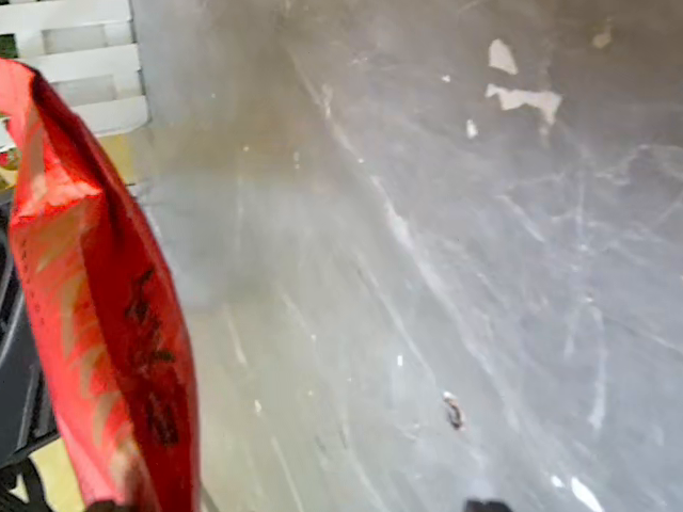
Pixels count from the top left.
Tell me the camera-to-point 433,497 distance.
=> approximately 24.5 centimeters
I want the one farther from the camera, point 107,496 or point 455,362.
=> point 455,362
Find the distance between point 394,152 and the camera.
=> approximately 22.0 centimeters
